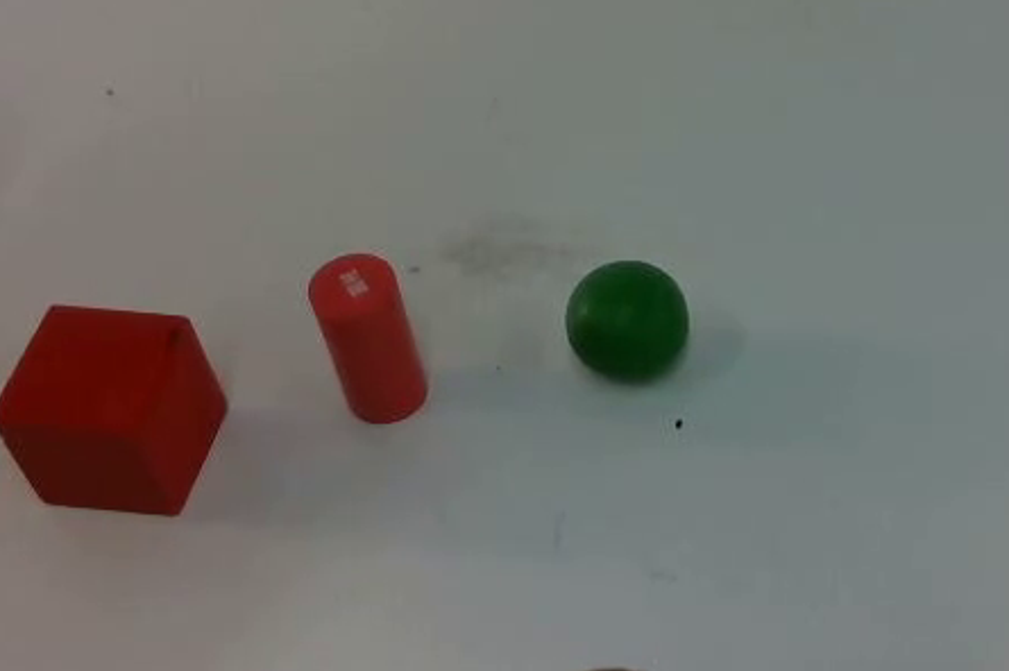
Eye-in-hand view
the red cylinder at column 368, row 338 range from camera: 47 cm
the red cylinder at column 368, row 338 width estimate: 3 cm
